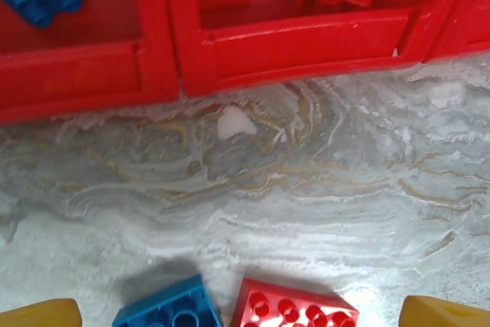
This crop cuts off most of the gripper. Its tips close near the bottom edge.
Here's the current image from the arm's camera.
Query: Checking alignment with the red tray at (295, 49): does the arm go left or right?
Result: right
